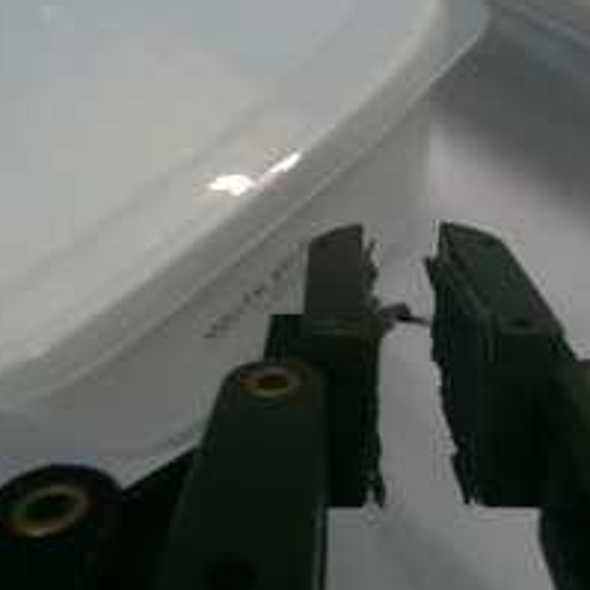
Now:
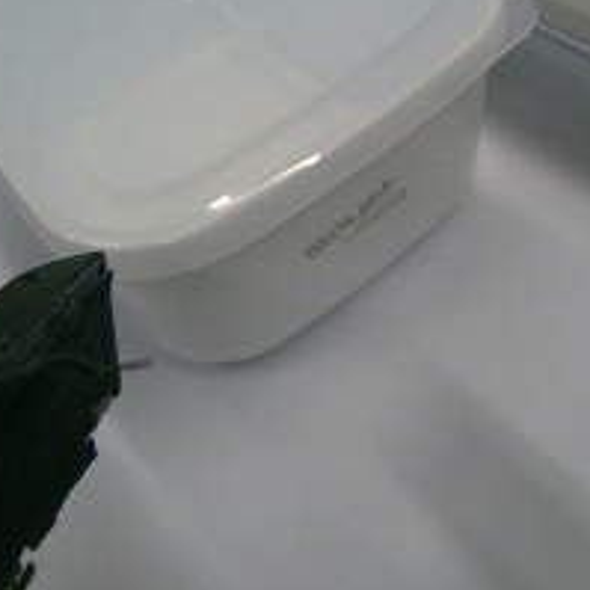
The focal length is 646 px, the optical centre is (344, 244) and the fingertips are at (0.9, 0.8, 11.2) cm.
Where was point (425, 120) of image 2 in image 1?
[352, 168]
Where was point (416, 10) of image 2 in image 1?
[334, 12]
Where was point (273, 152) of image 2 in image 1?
[168, 208]
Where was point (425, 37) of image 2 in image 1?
[346, 52]
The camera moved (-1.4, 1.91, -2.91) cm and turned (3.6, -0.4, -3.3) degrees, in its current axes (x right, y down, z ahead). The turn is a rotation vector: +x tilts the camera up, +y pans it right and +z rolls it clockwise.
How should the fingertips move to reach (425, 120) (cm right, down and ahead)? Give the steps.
In image 1: (352, 168)
Lens distortion: small
Without the rotation = (352, 168) rotated by (-3.6, 0.4, 3.3) degrees = (360, 210)
Disparity in y = 210 − 120 = 90 px
Pixels from centre = 210 − 244 = -34 px
Depth = (focal length × move down − pixels from centre × move ahead) / disparity = (646 × 1.91 − (-34) × (-2.91)) / 90 = (1233.86 − 98.94) / 90 = 1134.92 / 90 = 12.6 cm
Right of the camera = (x − centre x) × depth / focal length = (425 − 344) × 12.6 / 646 = 1.6 cm
Down from the camera = (y − centre y) × depth / focal length = (120 − 244) × 12.6 / 646 = -2.4 cm
From the fingertips = (right, down, depth) − fingertips = (1.6, -2.4, 12.6) − (0.9, 0.8, 11.2) = (0.7, -3.2, 1.4) cm
Between the fingers? no
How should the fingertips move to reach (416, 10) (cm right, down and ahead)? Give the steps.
In image 1: (334, 12)
Lens distortion: small
Without the rotation = (334, 12) rotated by (-3.6, 0.4, 3.3) degrees = (351, 57)
Disparity in x = 351 − 416 = -65 px
Pixels from centre = 351 − 344 = 7 px
Depth = (focal length × move right − pixels from centre × move ahead) / disparity = (646 × (-1.4) − 7 × (-2.91)) / (-65) = (-904.4 − (-20.37)) / (-65) = -884.03 / (-65) = 13.6 cm
Right of the camera = (x − centre x) × depth / focal length = (416 − 344) × 13.6 / 646 = 1.5 cm
Down from the camera = (y − centre y) × depth / focal length = (10 − 244) × 13.6 / 646 = -4.9 cm
From the fingertips = (right, down, depth) − fingertips = (1.5, -4.9, 13.6) − (0.9, 0.8, 11.2) = (0.6, -5.7, 2.4) cm
Between the fingers? no
